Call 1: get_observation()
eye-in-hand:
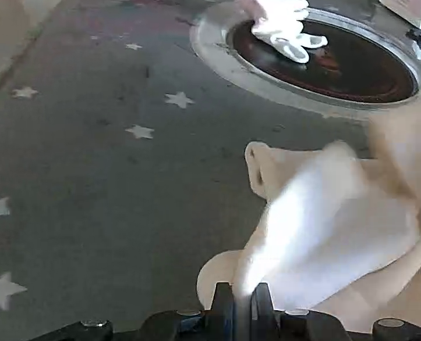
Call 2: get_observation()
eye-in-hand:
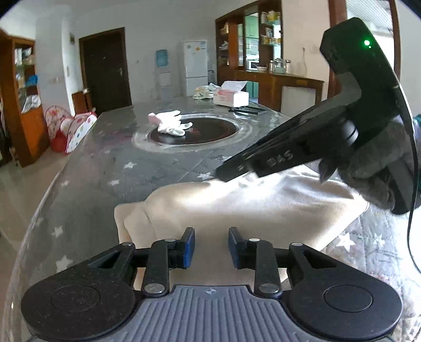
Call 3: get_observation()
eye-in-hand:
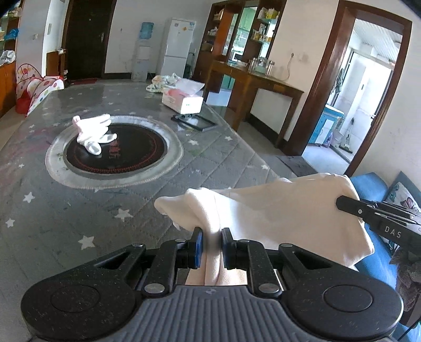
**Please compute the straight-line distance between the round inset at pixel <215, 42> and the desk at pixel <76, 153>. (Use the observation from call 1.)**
Approximately 241 millimeters.

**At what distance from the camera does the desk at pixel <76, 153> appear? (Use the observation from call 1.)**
Looks like 312 millimeters.

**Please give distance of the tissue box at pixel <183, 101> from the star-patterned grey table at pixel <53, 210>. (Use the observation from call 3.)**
Estimated: 474 millimeters.

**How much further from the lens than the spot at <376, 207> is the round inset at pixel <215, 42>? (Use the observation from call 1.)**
Roughly 275 millimeters farther from the camera.

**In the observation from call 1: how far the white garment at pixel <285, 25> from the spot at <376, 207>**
Around 369 millimeters, point to point.

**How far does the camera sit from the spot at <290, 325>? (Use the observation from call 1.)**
The camera is 99 millimeters from the spot at <290, 325>.

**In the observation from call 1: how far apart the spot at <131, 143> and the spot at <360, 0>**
The distance is about 589 millimeters.

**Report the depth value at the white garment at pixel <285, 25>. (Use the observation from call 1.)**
The white garment at pixel <285, 25> sits about 516 millimeters away.

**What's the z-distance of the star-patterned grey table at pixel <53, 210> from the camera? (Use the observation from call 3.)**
About 220 millimeters.

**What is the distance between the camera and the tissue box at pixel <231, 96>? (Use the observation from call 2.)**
It's roughly 675 millimeters from the lens.

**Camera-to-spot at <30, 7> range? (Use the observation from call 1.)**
I'd say 2248 millimeters.

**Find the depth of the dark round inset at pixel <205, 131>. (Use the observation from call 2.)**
Roughly 485 millimeters from the viewpoint.

